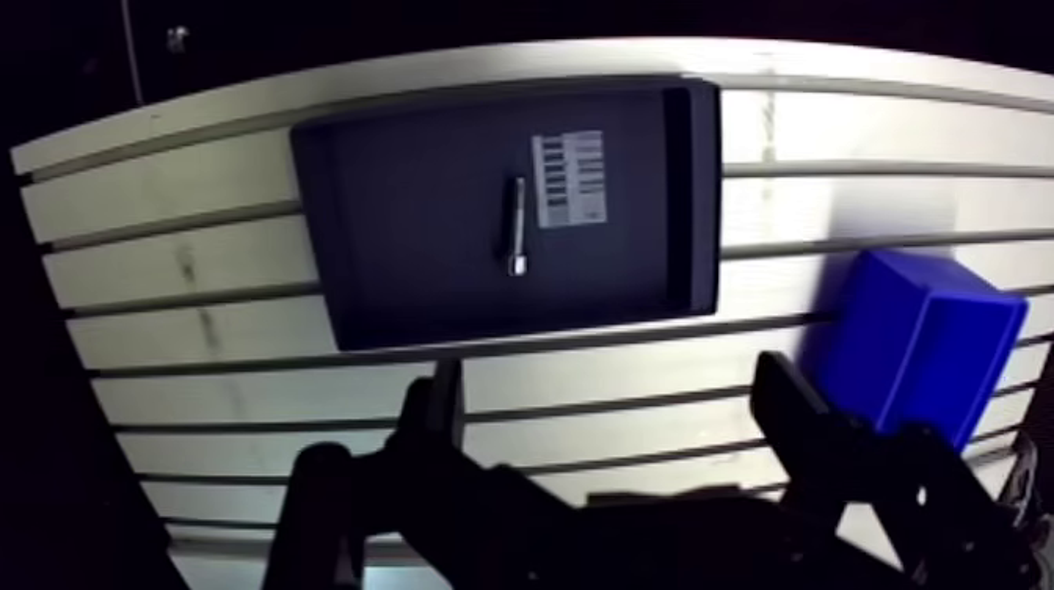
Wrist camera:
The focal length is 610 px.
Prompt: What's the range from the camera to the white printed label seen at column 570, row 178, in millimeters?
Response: 307 millimeters

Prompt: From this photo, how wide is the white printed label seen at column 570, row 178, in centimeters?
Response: 4 centimeters

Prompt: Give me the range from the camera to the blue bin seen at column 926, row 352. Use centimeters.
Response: 36 centimeters

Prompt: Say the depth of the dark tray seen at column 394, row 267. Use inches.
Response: 13 inches

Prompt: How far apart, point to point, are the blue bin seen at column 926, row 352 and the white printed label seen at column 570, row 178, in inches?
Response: 12 inches

